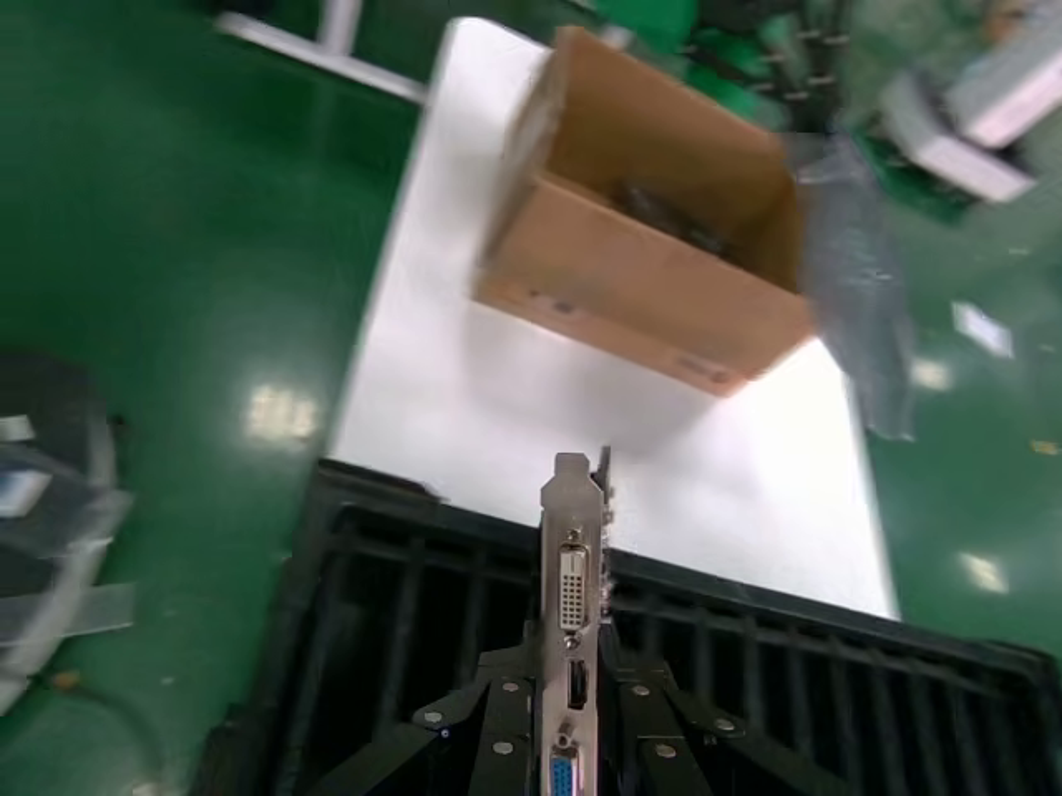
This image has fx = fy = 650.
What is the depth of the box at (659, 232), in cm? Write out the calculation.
Real size ≈ 29.1 cm
Edge pixels: (612, 352), (712, 103)
Size in the image = √((712 − 612)² + (352 − 103)²) = 268 px
Distance = focal length × real size ÷ size in the image = 650 × 29.1 ÷ 268 = 70.6 cm
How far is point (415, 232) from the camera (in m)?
0.640
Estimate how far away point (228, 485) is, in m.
1.135
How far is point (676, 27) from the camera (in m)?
1.422
